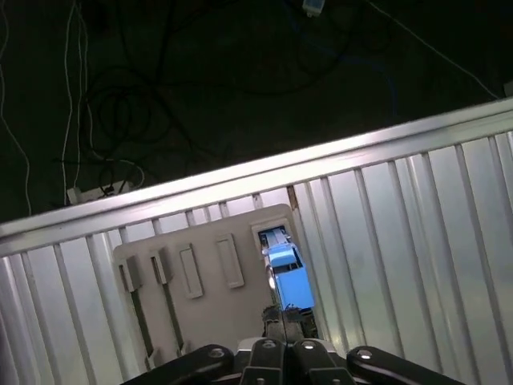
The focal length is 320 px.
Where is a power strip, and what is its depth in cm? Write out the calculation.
Pixel: (75, 196)
Opposite edges: (68, 197), (132, 188)
Apparent span = √((132 - 68)² + (197 - 188)²) = 65 px
True span ≈ 23.3 cm
Depth = focal length · true span / apparent span = 320 · 23.3 / 65 = 114.7 cm
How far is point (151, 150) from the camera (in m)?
1.193
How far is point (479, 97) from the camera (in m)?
1.201
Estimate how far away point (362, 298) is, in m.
0.365
